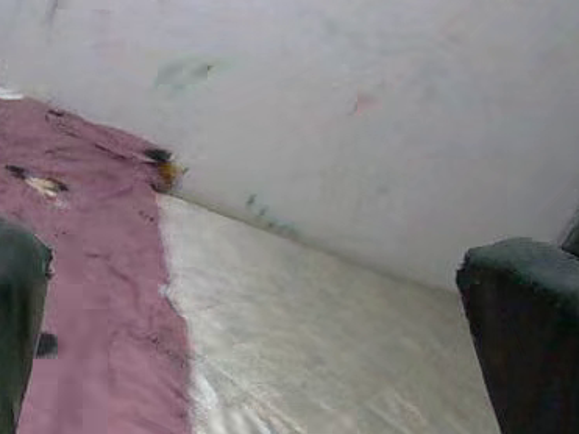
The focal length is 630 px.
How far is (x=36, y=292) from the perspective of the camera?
90mm

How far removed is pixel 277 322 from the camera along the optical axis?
113.7 centimetres

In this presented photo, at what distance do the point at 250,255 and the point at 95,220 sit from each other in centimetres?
39.2

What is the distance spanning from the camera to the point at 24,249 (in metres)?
0.09

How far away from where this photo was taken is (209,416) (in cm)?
79.0

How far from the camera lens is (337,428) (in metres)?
0.91

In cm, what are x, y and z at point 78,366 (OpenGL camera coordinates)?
(-24.6, -17.5, -71.8)

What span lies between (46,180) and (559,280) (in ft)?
3.78

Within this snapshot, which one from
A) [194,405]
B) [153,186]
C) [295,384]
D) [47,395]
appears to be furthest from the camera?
[153,186]

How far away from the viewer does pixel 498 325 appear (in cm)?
9.5

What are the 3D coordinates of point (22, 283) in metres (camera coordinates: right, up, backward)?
(-0.036, -0.009, -0.081)

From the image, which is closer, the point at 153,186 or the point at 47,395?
the point at 47,395

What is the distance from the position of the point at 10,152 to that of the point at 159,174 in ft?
1.18

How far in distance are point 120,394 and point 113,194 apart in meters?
0.61

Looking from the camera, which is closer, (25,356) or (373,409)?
(25,356)

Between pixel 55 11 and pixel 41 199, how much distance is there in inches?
19.06

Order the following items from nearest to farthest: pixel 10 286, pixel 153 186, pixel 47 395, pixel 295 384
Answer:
pixel 10 286 < pixel 47 395 < pixel 295 384 < pixel 153 186

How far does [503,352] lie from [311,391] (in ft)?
2.99

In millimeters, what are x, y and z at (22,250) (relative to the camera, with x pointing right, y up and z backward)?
(-37, -5, -85)

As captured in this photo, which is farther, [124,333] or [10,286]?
[124,333]

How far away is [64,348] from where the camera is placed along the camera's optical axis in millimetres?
733

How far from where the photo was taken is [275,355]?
1020mm

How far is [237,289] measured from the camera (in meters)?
1.18
